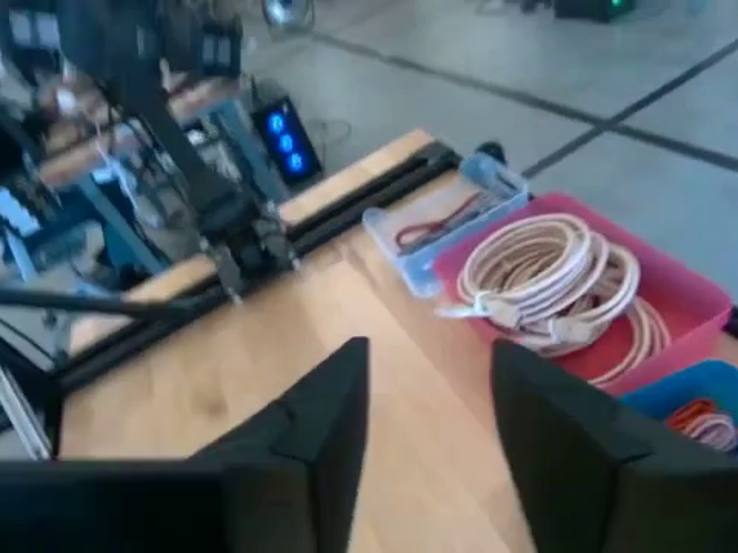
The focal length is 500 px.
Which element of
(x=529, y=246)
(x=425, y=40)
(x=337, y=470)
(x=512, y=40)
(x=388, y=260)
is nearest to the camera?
(x=337, y=470)

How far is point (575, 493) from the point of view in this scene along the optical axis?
6.9cm

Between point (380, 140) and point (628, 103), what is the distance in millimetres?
1362

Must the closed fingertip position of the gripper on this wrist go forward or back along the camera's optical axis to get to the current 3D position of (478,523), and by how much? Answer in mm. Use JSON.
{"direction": "forward", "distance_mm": 316}

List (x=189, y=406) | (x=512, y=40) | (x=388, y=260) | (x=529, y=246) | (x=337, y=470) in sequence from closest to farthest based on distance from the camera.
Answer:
(x=337, y=470) → (x=529, y=246) → (x=189, y=406) → (x=388, y=260) → (x=512, y=40)

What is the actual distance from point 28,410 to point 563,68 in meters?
3.049

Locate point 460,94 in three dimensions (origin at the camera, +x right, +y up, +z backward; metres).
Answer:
(0.577, 1.142, -3.098)

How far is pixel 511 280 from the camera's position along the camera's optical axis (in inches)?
21.49

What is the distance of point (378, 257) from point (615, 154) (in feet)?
5.946

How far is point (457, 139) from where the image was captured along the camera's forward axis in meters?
2.705

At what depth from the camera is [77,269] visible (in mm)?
2461

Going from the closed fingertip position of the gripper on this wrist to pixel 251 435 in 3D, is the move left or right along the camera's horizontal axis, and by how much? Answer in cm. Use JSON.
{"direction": "left", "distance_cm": 3.0}

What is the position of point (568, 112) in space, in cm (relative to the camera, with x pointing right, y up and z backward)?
(103.2, 84.7, -252.8)

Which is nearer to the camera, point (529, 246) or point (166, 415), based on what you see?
point (529, 246)

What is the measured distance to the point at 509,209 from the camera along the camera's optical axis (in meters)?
0.606

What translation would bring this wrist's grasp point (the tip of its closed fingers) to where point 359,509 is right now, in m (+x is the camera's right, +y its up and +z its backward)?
(-0.024, -0.203, -0.365)

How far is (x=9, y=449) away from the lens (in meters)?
0.725

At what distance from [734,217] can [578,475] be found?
2006 mm

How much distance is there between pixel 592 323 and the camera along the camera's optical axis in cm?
45.4

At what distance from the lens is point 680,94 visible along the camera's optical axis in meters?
2.269

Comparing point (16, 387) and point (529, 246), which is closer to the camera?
point (529, 246)

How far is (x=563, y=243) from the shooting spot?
51.7 cm

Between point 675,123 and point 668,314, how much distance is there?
81.87 inches

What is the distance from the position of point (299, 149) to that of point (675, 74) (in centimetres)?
199.4

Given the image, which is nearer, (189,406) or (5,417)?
(189,406)

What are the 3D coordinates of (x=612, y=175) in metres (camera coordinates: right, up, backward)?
(1.018, 0.420, -2.031)

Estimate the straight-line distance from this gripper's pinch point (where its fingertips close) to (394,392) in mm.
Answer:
464
